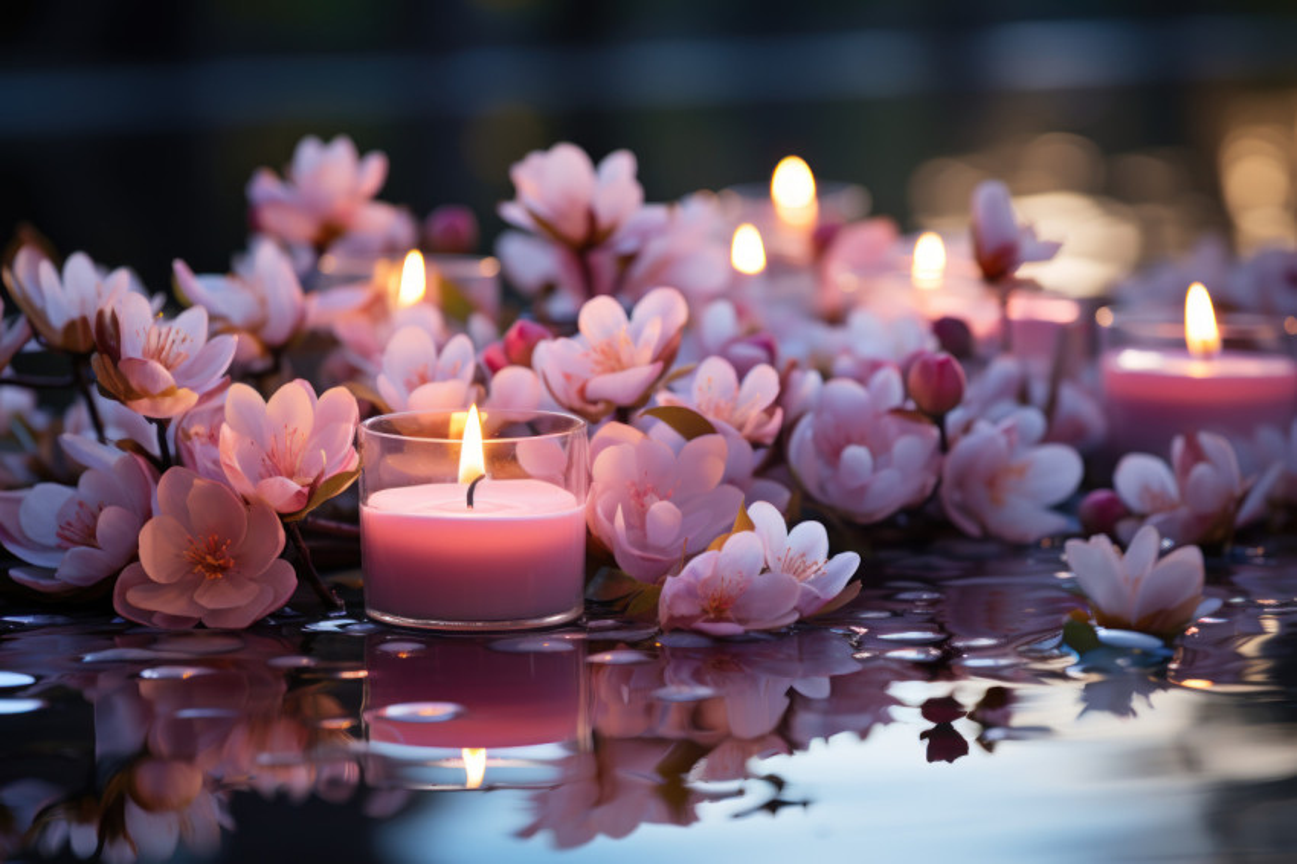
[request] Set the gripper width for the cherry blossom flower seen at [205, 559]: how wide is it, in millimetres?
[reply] Close to 47mm.
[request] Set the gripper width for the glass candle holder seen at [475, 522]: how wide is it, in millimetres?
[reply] Close to 59mm.
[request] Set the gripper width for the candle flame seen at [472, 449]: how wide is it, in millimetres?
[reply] Close to 6mm.
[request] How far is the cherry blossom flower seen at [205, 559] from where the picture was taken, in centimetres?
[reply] About 69.6cm.
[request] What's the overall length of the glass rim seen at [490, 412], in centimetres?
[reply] Roughly 6.2cm at its longest.
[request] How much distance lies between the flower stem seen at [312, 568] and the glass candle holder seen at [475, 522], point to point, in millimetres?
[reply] Looks like 57mm.
